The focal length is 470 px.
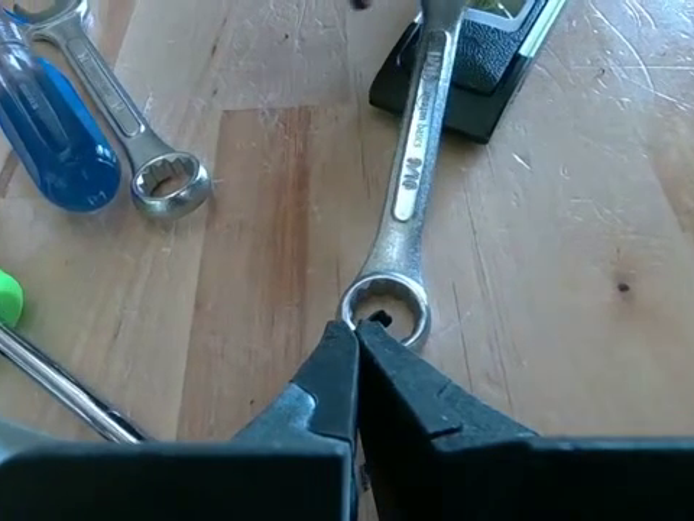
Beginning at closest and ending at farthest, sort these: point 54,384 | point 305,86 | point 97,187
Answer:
point 54,384 < point 97,187 < point 305,86

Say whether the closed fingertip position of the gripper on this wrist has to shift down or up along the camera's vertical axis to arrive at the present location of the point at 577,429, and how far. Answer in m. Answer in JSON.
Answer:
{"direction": "down", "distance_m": 0.018}

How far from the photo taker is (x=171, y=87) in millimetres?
158

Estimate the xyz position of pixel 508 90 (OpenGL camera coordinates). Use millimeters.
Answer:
(46, 49, -139)

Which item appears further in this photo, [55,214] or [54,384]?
[55,214]

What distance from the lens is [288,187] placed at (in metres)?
0.14

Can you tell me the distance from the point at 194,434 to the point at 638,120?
6.11 inches

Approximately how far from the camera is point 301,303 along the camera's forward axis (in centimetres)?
12.0

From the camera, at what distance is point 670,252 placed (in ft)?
0.42

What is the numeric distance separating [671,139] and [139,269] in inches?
6.27

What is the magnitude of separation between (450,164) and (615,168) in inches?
1.84

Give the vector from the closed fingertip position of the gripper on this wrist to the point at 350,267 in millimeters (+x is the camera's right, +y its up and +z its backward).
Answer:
(-2, 17, -15)

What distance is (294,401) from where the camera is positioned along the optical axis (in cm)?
6.7

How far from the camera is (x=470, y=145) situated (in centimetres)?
14.5

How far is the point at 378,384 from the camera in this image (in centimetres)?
8.0

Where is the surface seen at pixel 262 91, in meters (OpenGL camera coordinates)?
(-0.029, 0.057, -0.156)

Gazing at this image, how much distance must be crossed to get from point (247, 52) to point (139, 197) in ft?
0.23

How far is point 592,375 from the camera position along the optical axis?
11.2 centimetres

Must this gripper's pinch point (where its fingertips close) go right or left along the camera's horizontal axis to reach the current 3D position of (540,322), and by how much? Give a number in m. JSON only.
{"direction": "right", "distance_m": 0.045}

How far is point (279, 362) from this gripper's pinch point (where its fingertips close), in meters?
0.02

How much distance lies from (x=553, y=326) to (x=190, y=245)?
0.10 metres

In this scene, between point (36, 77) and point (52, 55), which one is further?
point (52, 55)

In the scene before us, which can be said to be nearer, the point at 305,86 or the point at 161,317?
the point at 161,317

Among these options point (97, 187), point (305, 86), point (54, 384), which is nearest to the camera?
point (54, 384)

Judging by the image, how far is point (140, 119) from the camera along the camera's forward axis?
147mm

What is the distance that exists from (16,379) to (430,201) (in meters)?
0.12

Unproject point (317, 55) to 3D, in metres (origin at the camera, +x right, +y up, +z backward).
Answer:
(-0.011, 0.072, -0.164)
